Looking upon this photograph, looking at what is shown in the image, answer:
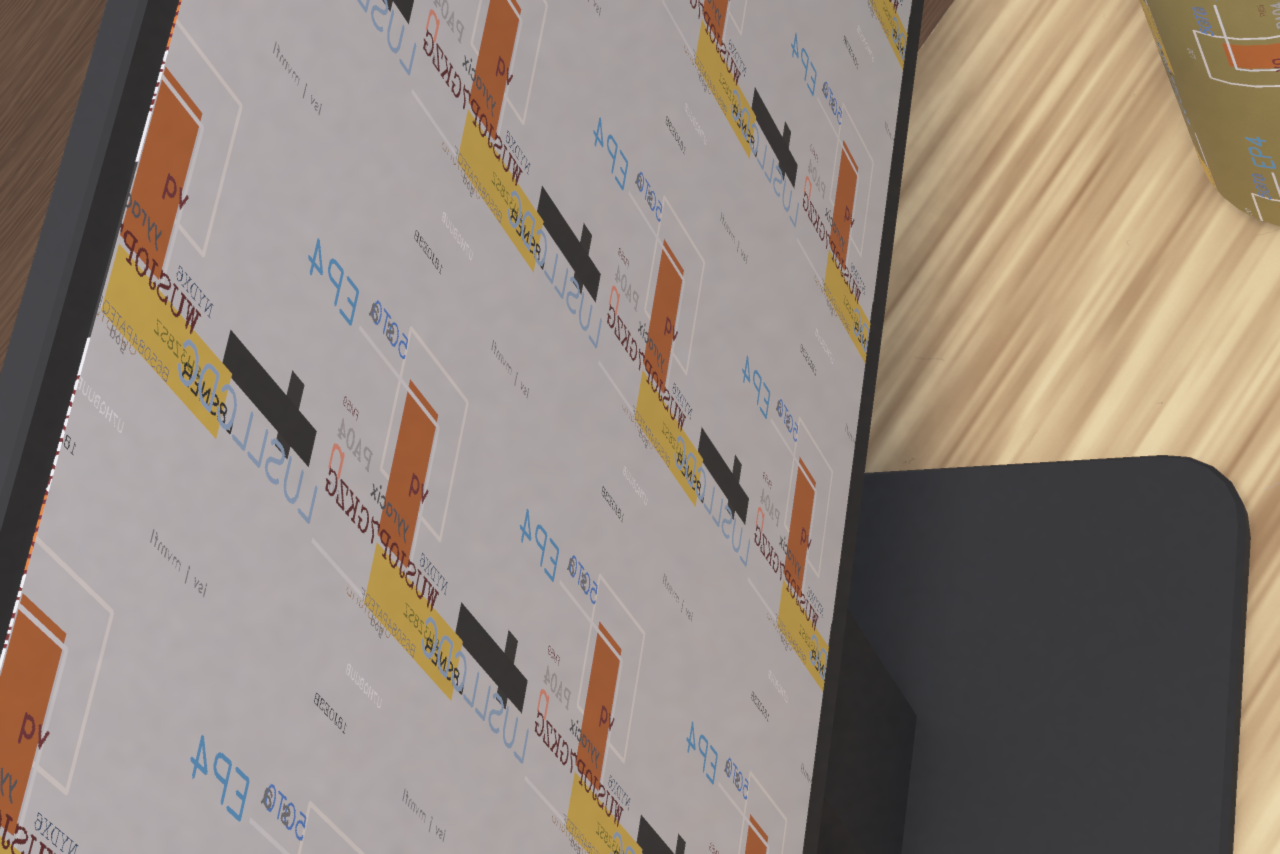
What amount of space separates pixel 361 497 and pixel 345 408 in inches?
0.65

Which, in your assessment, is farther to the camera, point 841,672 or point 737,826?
point 841,672

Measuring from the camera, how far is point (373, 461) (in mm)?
582

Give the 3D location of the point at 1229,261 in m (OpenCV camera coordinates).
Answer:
(0.177, -0.050, 0.961)

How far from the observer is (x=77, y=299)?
1.618 feet

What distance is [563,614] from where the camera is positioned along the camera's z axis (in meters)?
0.657

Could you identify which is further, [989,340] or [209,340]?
[989,340]

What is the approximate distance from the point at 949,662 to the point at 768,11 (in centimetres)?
21.3

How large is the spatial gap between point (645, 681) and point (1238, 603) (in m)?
0.256

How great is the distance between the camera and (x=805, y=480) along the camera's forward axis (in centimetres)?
80.1

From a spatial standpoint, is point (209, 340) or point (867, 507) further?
point (867, 507)

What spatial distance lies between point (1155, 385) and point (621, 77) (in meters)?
0.297

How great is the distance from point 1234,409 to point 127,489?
501 millimetres

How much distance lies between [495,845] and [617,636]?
7.6 cm

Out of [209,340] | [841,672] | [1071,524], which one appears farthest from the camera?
[1071,524]

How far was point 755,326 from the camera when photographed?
77.4cm

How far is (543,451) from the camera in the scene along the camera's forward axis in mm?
652

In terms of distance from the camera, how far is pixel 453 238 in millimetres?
619

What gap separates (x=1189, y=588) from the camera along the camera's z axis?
2.943 ft

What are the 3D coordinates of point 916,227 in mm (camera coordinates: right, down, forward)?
(87, -63, 1010)

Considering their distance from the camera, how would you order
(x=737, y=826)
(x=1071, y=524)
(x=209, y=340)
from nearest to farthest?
(x=209, y=340)
(x=737, y=826)
(x=1071, y=524)

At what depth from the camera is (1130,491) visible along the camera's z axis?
3.019 ft

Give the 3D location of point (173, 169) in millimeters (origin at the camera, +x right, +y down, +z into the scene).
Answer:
(-76, -42, 522)
